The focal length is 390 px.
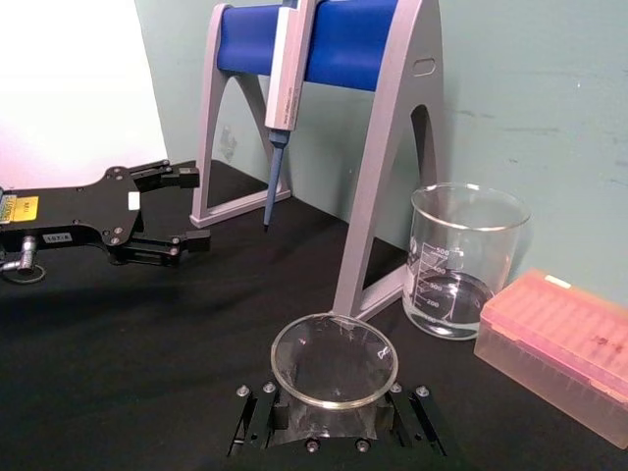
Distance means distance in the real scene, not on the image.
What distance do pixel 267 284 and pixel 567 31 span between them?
345 millimetres

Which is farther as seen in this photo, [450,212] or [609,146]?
[450,212]

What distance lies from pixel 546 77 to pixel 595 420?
0.848ft

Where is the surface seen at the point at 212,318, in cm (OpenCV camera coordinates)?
(-9.7, 8.1, 37.7)

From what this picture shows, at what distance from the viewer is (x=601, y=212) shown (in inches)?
12.11

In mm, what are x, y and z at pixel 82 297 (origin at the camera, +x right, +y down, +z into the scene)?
(-242, 66, 406)

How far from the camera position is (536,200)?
34.3 cm

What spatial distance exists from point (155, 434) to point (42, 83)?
0.87 meters

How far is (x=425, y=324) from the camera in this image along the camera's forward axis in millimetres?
352

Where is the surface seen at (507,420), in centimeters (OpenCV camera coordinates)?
(14.3, 13.4, 27.8)

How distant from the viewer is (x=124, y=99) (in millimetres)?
936

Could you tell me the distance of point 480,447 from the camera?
261mm

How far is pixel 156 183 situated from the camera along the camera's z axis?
0.35 m

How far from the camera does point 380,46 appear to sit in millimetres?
300

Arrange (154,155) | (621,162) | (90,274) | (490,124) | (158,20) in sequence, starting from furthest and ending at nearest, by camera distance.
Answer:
(154,155) > (158,20) > (90,274) > (490,124) > (621,162)

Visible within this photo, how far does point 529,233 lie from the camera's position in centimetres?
35.8

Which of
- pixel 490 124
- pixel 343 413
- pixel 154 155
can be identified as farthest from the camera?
pixel 154 155

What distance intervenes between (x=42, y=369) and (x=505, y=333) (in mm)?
381

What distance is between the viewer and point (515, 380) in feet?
1.01

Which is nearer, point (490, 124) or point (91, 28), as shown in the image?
point (490, 124)

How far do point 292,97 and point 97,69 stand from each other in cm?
75.1

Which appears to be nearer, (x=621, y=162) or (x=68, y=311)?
(x=621, y=162)

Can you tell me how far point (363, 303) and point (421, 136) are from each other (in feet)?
0.54
